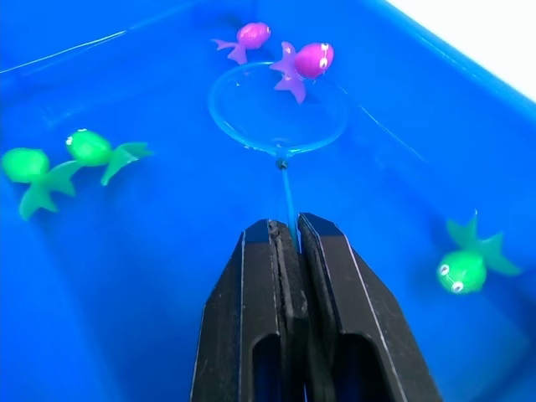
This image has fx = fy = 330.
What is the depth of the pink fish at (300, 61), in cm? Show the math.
True size ≈ 2.8 cm
Edges: (283, 90), (312, 43)
Size in the image = √((312 − 283)² + (90 − 43)²) = 55 px
Distance = focal length × true size / size in the image = 330 × 2.8 / 55 = 16.8 cm
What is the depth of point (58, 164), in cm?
15.8
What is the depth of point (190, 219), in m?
0.148
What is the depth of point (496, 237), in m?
0.137
